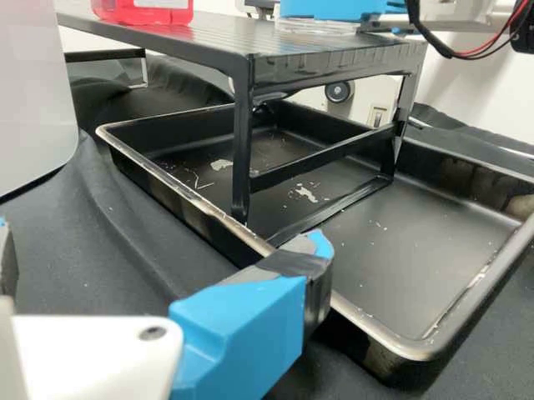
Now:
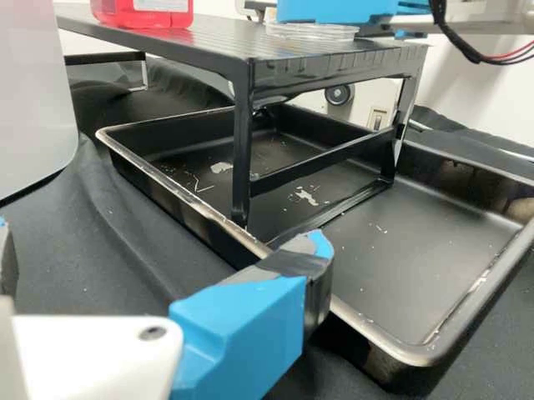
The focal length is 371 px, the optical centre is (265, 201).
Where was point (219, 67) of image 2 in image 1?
[219, 63]
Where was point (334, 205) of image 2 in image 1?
[334, 202]
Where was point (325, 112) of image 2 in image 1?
[325, 109]
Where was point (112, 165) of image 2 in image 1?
[112, 162]
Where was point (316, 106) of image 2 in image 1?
[316, 103]
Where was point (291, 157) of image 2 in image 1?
[291, 154]
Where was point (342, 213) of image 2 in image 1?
[342, 210]
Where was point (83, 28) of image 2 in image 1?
[83, 25]
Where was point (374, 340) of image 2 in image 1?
[373, 335]
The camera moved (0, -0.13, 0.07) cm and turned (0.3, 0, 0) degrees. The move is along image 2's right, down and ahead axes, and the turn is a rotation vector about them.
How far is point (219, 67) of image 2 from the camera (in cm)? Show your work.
Same point in image 1: (219, 63)
Lens distortion: small
Without the rotation = (219, 63) rotated by (-0.3, 0, 0) degrees = (219, 65)
Parallax in y = 65 − 67 = -2 px, too small to triangulate
Depth by eye ≈ 22.9 cm
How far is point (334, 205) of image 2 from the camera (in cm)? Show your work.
Same point in image 1: (334, 202)
Lens distortion: small
Without the rotation = (334, 202) rotated by (-0.3, 0, 0) degrees = (334, 204)
Parallax in y = 204 − 205 = -1 px, too small to triangulate
Depth by eye ≈ 37.0 cm
